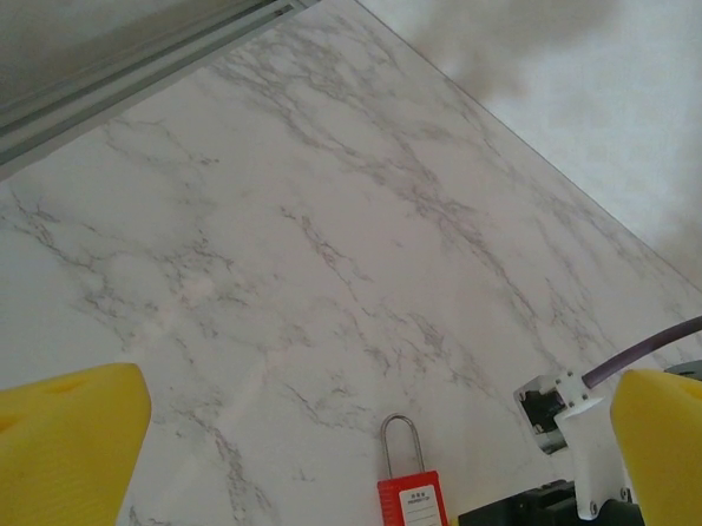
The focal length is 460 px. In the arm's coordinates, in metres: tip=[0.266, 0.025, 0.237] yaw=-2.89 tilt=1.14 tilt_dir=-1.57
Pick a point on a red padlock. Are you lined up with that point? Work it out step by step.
Red padlock: pixel (413, 506)
Where the gripper would land if lowered straight down: (199, 482)
Offset right in the image ≈ 0.132 m
Offset up in the image ≈ -0.008 m
Image right, in the arm's axes = (cos(yaw), sin(yaw)) = (cos(-2.89), sin(-2.89)) = (-0.969, -0.249)
Image up, in the arm's axes = (-sin(yaw), cos(yaw)) = (0.249, -0.969)
Move = offset right * image right + offset up * image up = 0.132 * (-0.969, -0.249) + (-0.008) * (0.249, -0.969) = (-0.130, -0.025) m
Target = tip + move = (0.266, 0.025) + (-0.130, -0.025) = (0.136, 0.000) m
Distance to move = sqrt((-0.130)^2 + (-0.025)^2) = 0.132 m
Lined up (within 0.02 m)? 0.132 >= 0.02, so no
